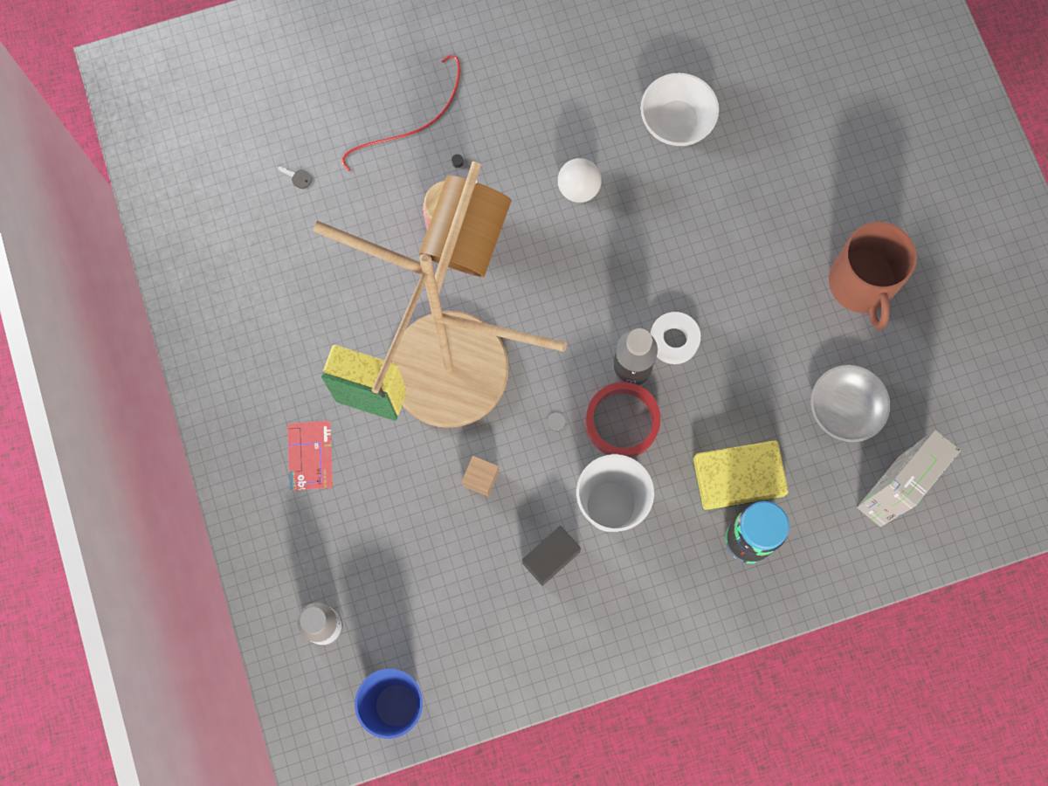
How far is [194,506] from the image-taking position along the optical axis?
217.4 centimetres

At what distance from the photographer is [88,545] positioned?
4.910ft

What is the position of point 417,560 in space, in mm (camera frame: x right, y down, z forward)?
(-133, 207, 1731)

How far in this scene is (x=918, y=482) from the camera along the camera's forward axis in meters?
1.586

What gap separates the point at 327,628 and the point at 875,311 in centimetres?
79.0

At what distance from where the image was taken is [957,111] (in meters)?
1.873

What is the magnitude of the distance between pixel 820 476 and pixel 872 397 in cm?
12.1

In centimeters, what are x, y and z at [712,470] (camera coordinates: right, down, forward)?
(23.3, 9.6, 172.6)

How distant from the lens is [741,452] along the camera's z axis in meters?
1.731

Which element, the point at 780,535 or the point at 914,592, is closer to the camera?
the point at 780,535

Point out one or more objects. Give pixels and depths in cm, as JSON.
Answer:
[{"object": "coin", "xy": [555, 421], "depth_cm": 177.1}, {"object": "ball", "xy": [579, 180], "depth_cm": 179.3}]

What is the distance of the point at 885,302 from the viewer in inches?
67.65

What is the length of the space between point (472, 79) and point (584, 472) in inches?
22.96

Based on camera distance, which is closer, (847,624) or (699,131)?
(699,131)

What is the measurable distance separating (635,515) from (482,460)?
20.0 centimetres

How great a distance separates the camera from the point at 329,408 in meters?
1.778

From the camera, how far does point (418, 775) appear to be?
2307 mm

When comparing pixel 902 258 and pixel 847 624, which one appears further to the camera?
pixel 847 624
